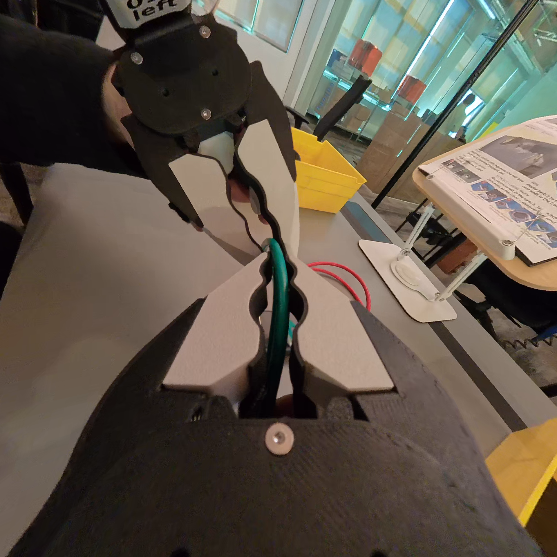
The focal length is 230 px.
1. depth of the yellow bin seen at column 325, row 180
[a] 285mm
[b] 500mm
b
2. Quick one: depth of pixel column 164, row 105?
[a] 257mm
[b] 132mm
b
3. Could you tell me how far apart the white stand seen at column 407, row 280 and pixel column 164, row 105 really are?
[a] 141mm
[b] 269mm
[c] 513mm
c
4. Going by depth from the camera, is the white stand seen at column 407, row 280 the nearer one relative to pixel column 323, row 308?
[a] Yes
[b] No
b
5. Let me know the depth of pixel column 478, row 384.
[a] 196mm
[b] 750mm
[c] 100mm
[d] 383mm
d
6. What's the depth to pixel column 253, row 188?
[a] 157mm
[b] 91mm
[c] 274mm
a
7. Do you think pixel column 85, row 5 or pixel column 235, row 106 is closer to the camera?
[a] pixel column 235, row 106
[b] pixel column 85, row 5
a
